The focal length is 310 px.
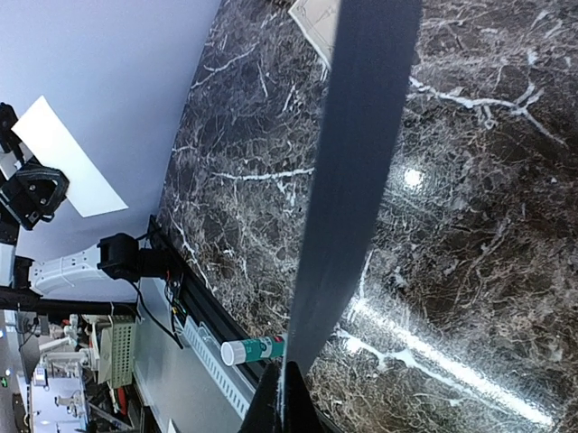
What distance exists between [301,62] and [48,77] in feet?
1.953

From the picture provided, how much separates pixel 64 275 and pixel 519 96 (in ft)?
2.494

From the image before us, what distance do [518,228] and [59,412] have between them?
4.266 meters

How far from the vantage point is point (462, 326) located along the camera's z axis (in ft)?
0.643

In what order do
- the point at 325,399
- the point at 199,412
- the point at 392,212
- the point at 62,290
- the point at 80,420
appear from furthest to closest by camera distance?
the point at 80,420
the point at 62,290
the point at 199,412
the point at 325,399
the point at 392,212

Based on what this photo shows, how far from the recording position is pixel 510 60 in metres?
0.178

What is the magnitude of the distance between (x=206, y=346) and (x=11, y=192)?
0.376m

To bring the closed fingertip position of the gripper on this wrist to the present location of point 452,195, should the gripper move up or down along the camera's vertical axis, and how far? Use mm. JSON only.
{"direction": "up", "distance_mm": 69}

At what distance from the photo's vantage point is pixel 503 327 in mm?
171

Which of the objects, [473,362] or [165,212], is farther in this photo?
[165,212]

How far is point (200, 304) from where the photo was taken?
511mm

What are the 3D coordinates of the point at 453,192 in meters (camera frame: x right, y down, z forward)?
(0.135, -0.019, 0.215)

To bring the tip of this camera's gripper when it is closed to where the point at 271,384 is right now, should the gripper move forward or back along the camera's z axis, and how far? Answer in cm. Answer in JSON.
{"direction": "back", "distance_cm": 1.7}

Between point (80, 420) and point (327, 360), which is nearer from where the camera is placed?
point (327, 360)

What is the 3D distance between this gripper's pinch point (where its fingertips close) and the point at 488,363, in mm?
180

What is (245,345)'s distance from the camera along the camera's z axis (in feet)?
0.916

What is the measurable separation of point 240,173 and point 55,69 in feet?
1.788

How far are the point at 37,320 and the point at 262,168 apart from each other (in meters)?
0.975

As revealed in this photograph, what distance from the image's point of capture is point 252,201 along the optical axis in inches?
16.73

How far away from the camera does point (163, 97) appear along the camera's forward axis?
71.2cm

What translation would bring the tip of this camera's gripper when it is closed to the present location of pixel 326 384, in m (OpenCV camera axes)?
(0.047, 0.122, 0.193)

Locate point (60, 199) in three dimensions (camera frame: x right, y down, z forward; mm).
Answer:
(-238, -19, 276)

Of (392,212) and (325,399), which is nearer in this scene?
(392,212)

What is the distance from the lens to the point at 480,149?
201 mm

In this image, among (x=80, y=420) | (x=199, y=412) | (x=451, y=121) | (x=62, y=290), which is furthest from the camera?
(x=80, y=420)

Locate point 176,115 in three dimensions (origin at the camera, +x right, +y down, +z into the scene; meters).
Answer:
(-0.271, -0.266, 0.746)

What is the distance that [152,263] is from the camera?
595 millimetres
